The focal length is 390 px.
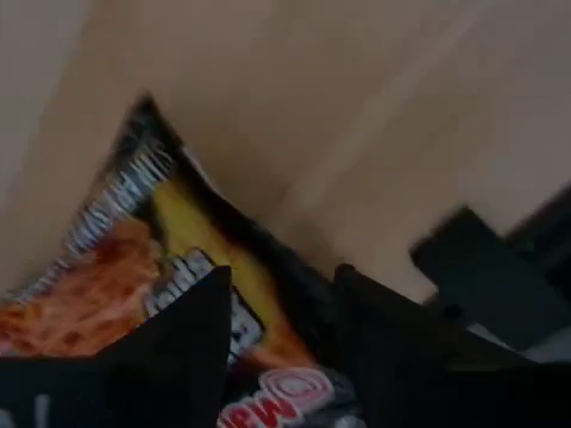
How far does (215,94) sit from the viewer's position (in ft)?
0.442

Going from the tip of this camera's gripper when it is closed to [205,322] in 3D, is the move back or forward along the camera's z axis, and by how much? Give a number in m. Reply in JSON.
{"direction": "back", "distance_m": 0.040}

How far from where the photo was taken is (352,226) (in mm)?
159

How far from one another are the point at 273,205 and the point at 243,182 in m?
0.015

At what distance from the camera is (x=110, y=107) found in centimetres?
13.7

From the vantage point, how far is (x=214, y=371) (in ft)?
0.253

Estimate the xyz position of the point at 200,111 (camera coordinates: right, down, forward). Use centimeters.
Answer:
(-3.1, -3.7, 13.8)

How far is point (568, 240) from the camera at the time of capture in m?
0.157

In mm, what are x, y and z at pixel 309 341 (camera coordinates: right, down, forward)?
(9, 51, 155)

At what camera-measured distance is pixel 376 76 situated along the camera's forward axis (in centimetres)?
13.1

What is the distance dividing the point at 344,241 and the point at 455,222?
43 mm

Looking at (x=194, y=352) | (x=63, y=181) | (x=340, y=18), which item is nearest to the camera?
(x=194, y=352)

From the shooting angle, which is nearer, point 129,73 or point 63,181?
point 129,73

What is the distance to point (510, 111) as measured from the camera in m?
0.137

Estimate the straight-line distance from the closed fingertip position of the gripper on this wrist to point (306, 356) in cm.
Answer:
5.8

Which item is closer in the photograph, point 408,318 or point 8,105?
point 408,318

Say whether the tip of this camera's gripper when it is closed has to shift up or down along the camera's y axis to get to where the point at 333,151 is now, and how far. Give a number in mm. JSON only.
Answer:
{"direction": "up", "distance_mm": 43}

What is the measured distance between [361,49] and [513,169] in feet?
0.236

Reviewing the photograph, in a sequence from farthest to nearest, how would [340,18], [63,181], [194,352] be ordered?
1. [63,181]
2. [340,18]
3. [194,352]

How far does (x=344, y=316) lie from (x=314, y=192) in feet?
0.221

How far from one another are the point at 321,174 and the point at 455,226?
2.20 inches

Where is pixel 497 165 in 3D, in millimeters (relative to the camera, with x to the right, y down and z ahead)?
(76, -17, 146)

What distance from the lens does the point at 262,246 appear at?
0.147 metres

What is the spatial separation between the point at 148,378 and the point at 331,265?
0.439ft

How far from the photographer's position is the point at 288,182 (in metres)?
0.151

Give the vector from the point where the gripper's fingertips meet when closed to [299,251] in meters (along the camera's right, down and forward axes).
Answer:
(0.005, -0.004, 0.055)
